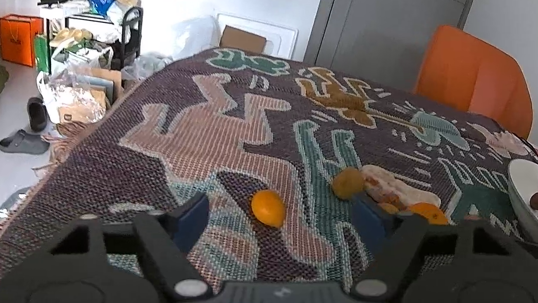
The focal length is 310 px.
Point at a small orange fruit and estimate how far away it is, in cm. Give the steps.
Pixel: (268, 208)
Opposite edges: (250, 203), (285, 211)
Size in pixels = √((285 - 250)² + (211 - 203)²) = 36 px
Physical size ≈ 2.5 cm
Distance = focal length · physical size / size in pixels = 310 · 2.5 / 36 = 21.5 cm
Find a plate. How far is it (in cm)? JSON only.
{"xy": [527, 178], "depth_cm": 33.2}
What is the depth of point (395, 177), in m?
0.306
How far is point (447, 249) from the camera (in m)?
0.081
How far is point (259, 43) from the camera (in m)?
1.666
